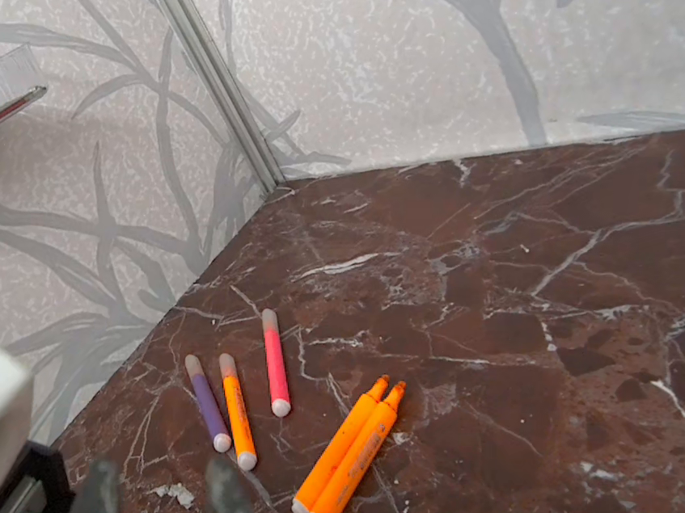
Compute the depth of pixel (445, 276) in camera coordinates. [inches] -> Roughly 22.2 in from the viewpoint.
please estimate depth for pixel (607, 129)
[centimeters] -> 66.6 cm, roughly.
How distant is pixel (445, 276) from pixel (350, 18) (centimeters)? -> I get 33.2 cm.
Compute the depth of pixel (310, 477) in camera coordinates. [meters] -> About 0.424 m.
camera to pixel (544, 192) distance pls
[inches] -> That's 23.8 in.
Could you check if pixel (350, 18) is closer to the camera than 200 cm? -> Yes
